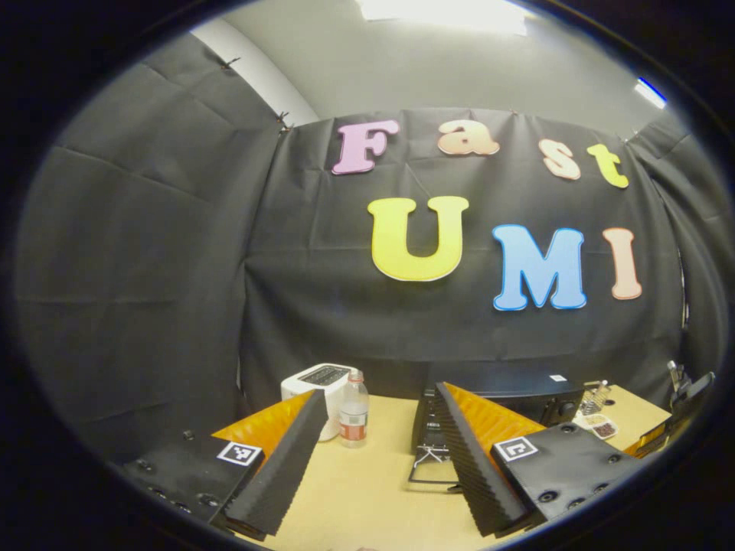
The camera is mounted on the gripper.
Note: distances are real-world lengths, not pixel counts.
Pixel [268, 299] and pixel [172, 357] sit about forty-six centimetres from each other.
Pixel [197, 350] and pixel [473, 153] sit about one hundred thirty-three centimetres from each other.
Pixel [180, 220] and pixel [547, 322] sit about one hundred twenty-nine centimetres from each other.
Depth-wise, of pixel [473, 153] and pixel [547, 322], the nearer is pixel [547, 322].
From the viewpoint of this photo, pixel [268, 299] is ninety centimetres away.
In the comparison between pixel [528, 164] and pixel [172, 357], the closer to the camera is pixel [172, 357].
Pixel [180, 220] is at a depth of sixty-three centimetres.
